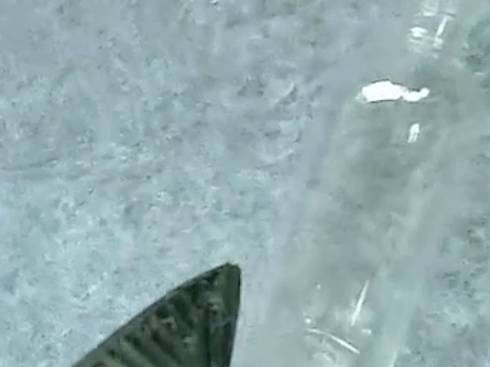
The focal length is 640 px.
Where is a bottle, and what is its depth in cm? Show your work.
Position in the image: (357, 262)
Edges: (317, 174), (445, 224)
Size in pixels = √((445 − 317)² + (224 − 174)²) = 137 px
Real size ≈ 4.5 cm
Distance = focal length × real size ÷ size in pixels = 640 × 4.5 ÷ 137 = 21.0 cm
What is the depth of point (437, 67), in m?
0.19
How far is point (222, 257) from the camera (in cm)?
23.8
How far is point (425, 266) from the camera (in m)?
0.20
